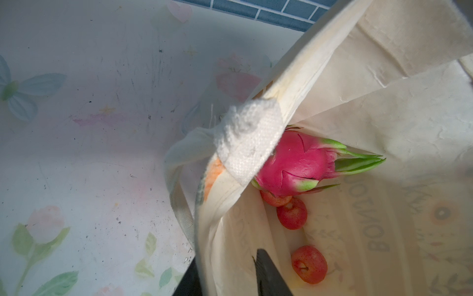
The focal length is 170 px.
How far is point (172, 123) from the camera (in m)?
0.31
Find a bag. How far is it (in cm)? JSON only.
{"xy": [388, 226], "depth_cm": 21.9}
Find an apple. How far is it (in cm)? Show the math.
Location: (309, 263)
Edges: (297, 274), (322, 254)
Span in pixels = √((322 − 297)² + (274 − 254)²) = 32 px
Actual span ≈ 5.1 cm
Depth = focal length × actual span / span in pixels = 170 × 5.1 / 32 = 27.1 cm
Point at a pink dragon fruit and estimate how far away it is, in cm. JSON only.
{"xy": [303, 161], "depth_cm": 18.2}
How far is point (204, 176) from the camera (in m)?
0.07
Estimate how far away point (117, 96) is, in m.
0.29
